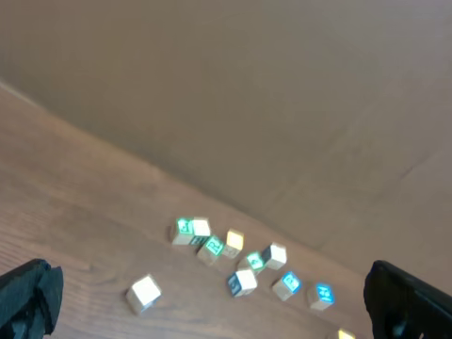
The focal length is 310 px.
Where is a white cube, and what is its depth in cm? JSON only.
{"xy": [143, 293], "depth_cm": 39.8}
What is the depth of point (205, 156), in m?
0.600
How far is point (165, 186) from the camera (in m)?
0.599
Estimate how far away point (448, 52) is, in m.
0.408
